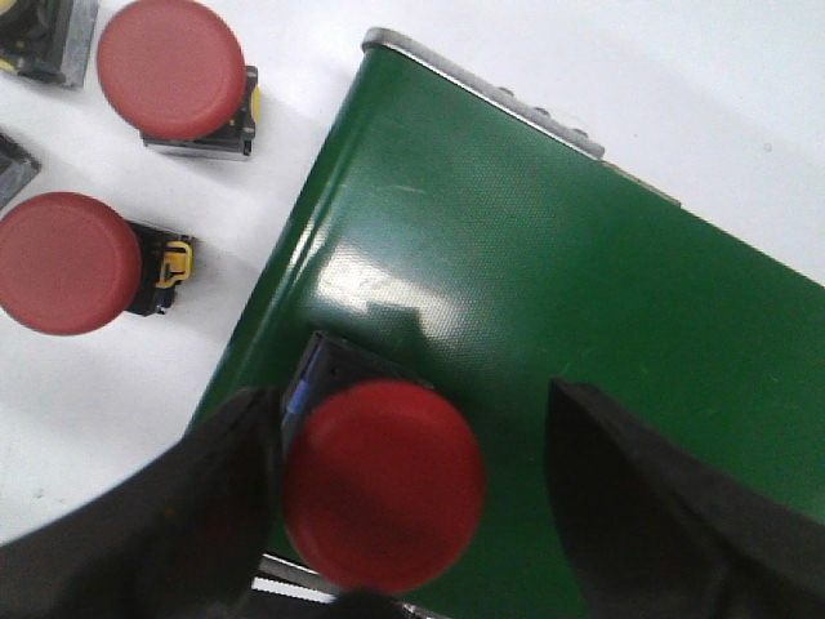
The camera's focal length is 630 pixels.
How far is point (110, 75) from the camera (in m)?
0.170
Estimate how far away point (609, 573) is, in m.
0.097
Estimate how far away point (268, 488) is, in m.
0.110
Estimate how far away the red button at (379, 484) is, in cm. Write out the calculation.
Real span ≈ 3.6 cm
Edges: (285, 472), (483, 499)
Span in the image = sqrt((483 - 285)^2 + (499 - 472)^2) = 200 px
Depth = focal length * real span / span in the image = 630 * 3.6 / 200 = 11.3 cm
